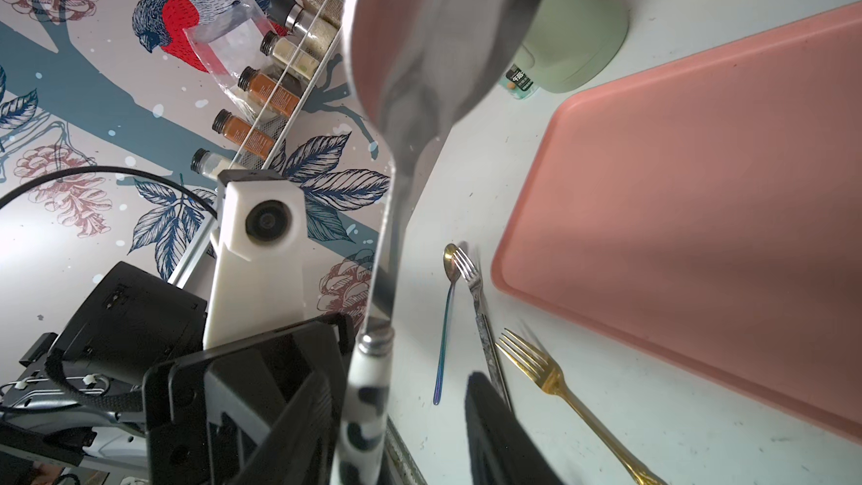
end effector to the pink tray @ 684,231 axial: 16.9cm.
the silver fork @ 467,267 offset left or right of the jaws: 10.3cm to the right.
the silver fork @ 467,267 forward distance from tips along the gripper's pointing direction: 32.7cm.
the gold fork @ 535,362 observed depth: 32.3cm.
the gold fork @ 535,362 L-R distance from jaws: 13.7cm to the right.
